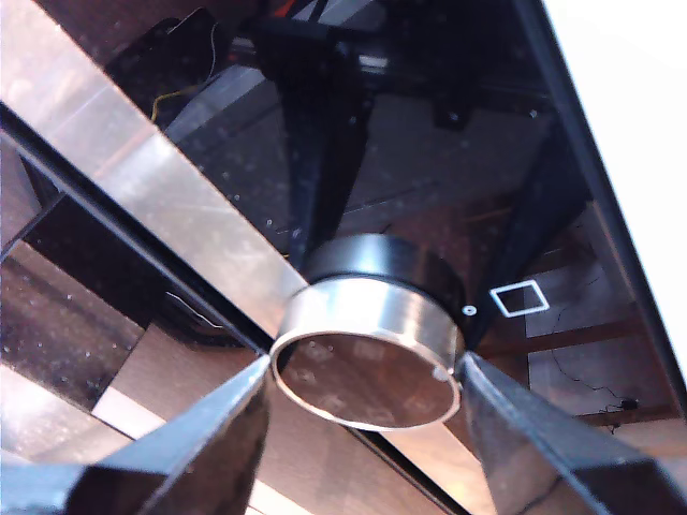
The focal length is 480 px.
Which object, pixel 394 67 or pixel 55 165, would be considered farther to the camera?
pixel 55 165

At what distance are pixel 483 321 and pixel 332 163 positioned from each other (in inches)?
2.32

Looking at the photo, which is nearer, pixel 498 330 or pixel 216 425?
pixel 216 425

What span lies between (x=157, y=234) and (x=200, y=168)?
0.028 metres

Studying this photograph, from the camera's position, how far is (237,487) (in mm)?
104

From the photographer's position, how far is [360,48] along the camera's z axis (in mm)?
83

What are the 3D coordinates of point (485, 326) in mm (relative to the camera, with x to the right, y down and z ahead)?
(34, 16, 129)

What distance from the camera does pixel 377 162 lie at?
0.098 meters

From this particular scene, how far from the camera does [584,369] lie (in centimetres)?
13.4

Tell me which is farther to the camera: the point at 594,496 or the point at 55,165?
the point at 55,165

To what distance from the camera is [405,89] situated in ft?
0.283

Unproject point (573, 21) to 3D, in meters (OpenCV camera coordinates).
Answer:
(0.033, -0.037, 0.074)

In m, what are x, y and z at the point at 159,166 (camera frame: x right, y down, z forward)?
(-0.044, -0.023, 0.109)

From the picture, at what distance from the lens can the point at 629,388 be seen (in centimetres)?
13.6

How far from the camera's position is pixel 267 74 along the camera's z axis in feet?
0.292

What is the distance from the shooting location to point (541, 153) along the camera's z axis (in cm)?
9.0

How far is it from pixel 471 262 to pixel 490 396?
30 mm

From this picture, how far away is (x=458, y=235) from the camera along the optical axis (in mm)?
108

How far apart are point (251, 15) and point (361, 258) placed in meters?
0.055

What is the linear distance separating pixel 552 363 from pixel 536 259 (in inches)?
1.61

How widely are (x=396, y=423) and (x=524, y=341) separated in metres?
0.042
